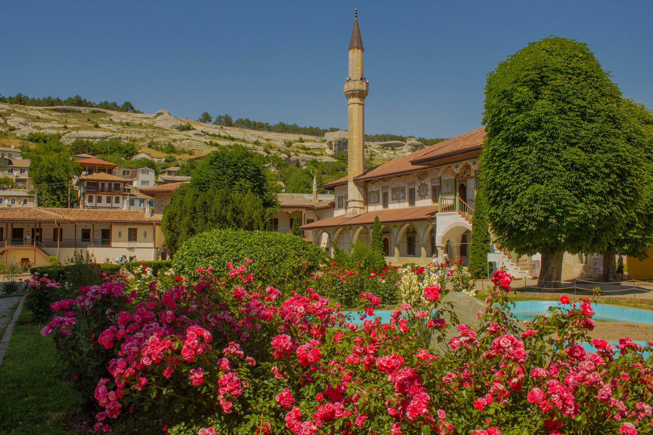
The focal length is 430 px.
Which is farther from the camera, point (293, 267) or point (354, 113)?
point (354, 113)

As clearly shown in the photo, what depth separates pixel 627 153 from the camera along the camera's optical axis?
1372 cm

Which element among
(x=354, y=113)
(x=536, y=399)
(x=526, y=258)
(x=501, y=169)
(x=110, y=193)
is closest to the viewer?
(x=536, y=399)

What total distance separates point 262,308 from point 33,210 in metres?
37.2

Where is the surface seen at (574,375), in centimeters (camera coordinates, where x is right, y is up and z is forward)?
(174, -111, 304)

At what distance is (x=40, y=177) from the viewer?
59219 mm

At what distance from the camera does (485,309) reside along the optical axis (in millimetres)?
4605

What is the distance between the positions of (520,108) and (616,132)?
3014 millimetres

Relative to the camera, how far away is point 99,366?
409cm

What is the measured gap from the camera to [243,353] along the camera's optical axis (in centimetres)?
401

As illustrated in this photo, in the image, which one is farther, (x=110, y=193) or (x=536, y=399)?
(x=110, y=193)

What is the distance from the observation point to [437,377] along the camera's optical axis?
3254mm

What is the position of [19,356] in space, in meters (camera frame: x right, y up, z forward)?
(-4.75, -2.16, 6.73)

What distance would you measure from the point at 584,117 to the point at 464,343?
13.6m

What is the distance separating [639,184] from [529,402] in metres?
14.4

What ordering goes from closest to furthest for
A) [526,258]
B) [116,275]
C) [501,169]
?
[116,275], [501,169], [526,258]

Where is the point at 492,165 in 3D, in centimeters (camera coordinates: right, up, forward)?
(594, 186, 1559)

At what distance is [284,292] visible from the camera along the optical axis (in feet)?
28.1

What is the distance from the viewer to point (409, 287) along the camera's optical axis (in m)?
8.53

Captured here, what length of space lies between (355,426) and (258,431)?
2.55ft

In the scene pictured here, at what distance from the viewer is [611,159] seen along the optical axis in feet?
44.7

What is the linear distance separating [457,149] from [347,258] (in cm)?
1028

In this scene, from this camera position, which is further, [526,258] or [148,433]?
[526,258]
